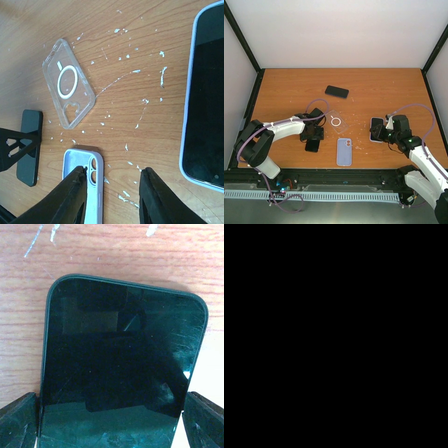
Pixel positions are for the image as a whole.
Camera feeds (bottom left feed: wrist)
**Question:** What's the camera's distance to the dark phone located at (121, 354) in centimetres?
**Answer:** 8.7cm

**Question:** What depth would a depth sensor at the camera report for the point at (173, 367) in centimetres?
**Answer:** 9.1cm

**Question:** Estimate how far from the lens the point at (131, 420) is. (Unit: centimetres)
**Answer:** 9.7cm

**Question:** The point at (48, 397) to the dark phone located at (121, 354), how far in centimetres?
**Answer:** 4.3cm

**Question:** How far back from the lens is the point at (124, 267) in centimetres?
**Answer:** 8.1cm

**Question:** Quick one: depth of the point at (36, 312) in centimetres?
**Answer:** 8.4cm

